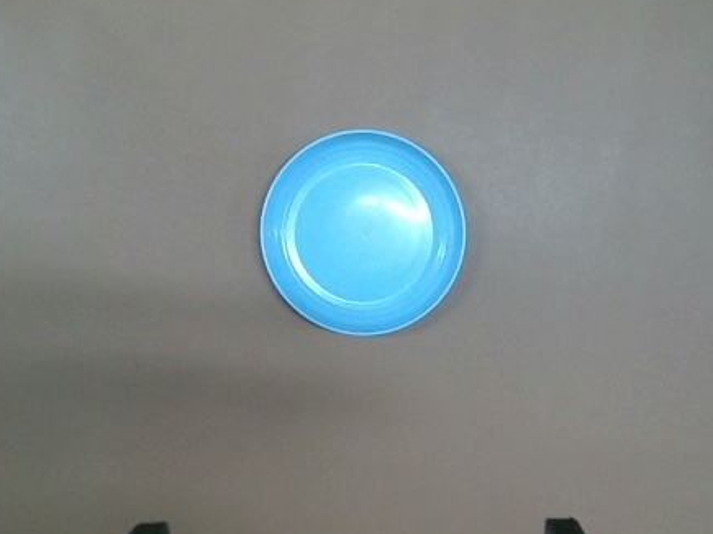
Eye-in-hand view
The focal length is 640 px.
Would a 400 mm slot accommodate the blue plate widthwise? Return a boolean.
True

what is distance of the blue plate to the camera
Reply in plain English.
Roughly 625 mm.

